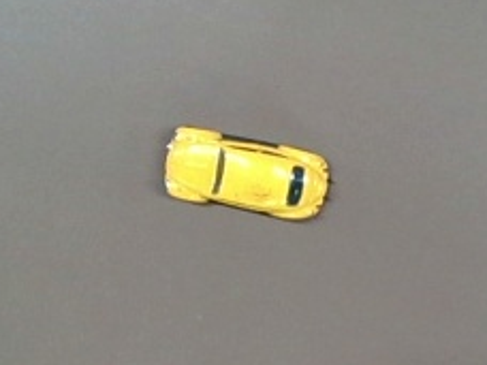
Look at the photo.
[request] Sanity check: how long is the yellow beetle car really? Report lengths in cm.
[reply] 10.5
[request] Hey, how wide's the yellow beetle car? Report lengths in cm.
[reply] 4.4
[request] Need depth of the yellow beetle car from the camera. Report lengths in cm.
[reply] 52.4
